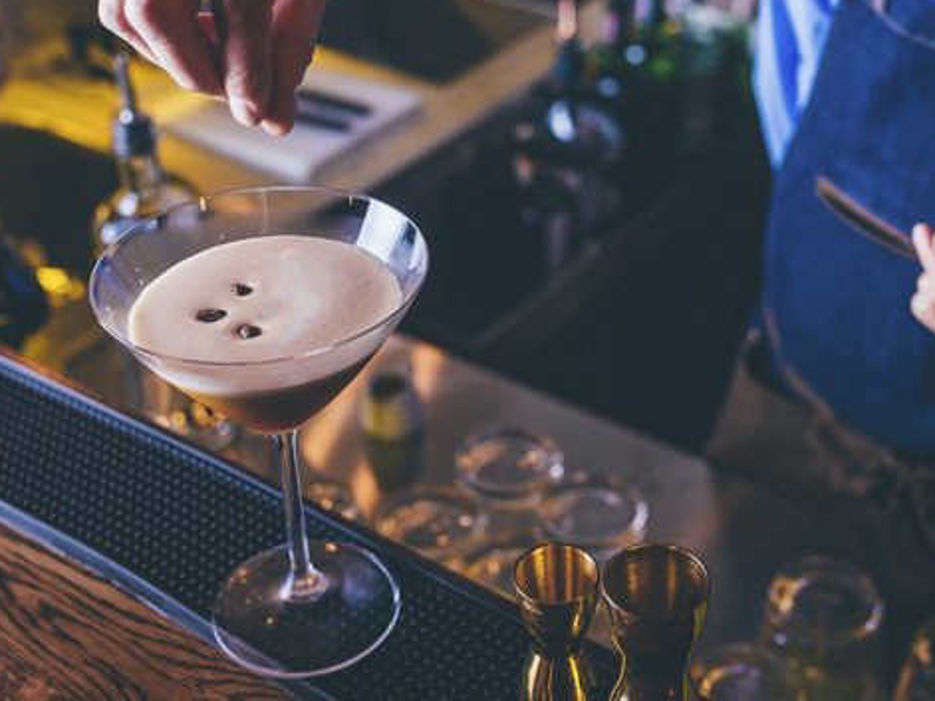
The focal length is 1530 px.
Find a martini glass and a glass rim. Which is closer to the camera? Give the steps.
Martini glass: pixel (274, 402), depth ≈ 52.7 cm
Glass rim: pixel (243, 193), depth ≈ 59.1 cm
Comparison: 52.7 < 59.1
Answer: martini glass
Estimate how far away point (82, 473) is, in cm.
60.7
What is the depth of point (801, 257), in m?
0.879
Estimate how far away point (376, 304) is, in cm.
53.4
